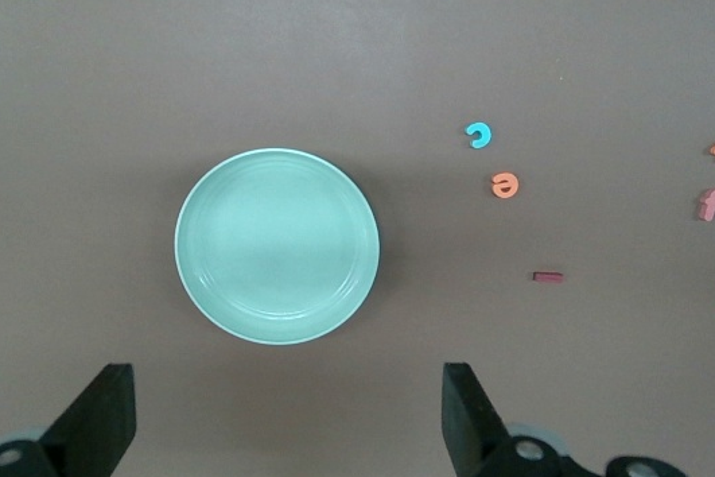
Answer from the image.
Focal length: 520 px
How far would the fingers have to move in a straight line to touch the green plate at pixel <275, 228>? 36.0 cm.
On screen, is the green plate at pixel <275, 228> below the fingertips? No.
